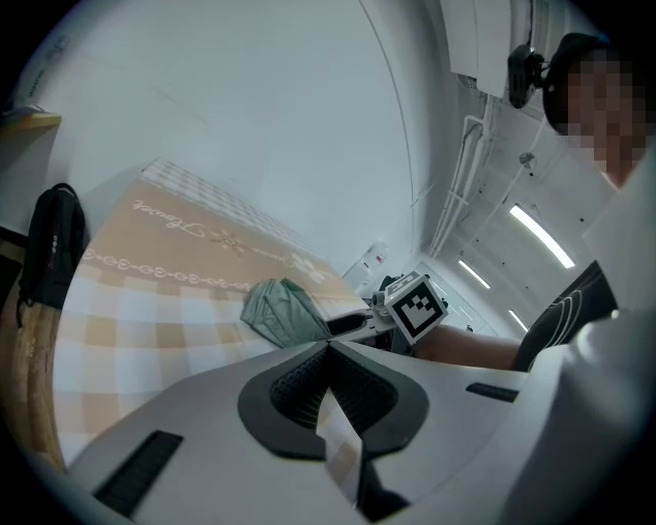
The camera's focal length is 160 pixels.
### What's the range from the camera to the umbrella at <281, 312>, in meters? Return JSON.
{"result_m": 0.21}

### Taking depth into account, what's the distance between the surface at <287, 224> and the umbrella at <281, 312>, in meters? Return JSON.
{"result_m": 0.99}

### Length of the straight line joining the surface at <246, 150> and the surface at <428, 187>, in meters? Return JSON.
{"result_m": 2.71}

